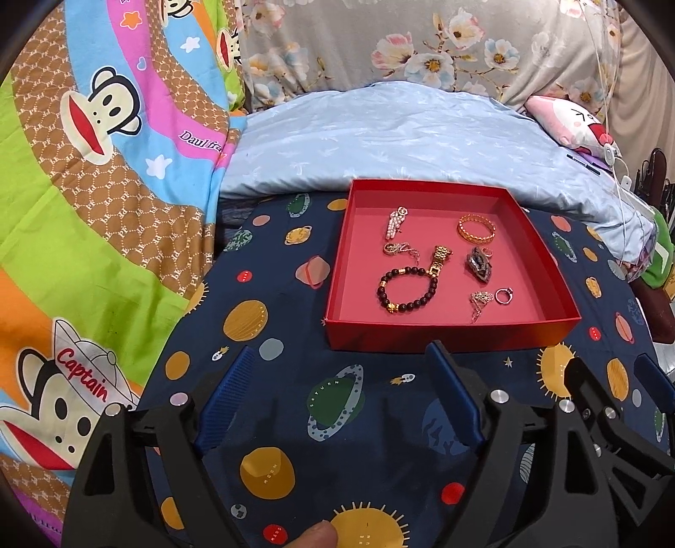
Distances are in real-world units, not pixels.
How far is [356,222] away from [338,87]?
0.931 metres

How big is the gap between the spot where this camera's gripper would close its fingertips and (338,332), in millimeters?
75

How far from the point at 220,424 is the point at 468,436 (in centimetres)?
8.3

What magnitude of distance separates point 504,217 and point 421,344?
10.39 inches

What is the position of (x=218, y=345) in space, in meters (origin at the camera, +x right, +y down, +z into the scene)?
(-0.124, 0.074, 0.243)

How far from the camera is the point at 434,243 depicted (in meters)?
0.318

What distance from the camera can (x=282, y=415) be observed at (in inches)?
7.51

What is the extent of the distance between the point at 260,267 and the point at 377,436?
0.778ft

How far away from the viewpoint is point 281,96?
3.157ft

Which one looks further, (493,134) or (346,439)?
(493,134)

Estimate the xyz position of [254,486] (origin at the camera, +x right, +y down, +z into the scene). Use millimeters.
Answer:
(-66, 168, 146)

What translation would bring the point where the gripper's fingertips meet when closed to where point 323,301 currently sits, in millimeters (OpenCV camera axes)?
(-14, -6, 141)

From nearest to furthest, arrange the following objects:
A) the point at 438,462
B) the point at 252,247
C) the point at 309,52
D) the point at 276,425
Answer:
the point at 438,462, the point at 276,425, the point at 252,247, the point at 309,52

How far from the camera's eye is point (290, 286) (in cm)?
29.1

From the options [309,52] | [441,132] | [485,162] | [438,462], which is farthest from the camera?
[309,52]

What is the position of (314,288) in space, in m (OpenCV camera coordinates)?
(-0.026, 0.016, 0.285)

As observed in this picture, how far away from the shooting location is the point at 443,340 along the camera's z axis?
19.6 cm

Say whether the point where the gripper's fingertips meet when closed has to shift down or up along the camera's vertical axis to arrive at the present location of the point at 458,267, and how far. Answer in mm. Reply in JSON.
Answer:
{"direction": "up", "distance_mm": 42}

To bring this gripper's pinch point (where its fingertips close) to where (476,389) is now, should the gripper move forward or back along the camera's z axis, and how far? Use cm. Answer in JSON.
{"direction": "back", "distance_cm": 5.6}

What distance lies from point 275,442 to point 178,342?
0.527 ft

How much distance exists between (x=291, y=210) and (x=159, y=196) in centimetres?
24.6

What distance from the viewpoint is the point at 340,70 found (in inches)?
33.52

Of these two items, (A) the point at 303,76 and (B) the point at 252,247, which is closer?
(B) the point at 252,247

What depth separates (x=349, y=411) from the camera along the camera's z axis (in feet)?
0.625

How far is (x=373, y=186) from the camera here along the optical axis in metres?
0.359

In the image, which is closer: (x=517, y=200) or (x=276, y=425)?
(x=276, y=425)

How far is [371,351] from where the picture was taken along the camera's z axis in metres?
0.227
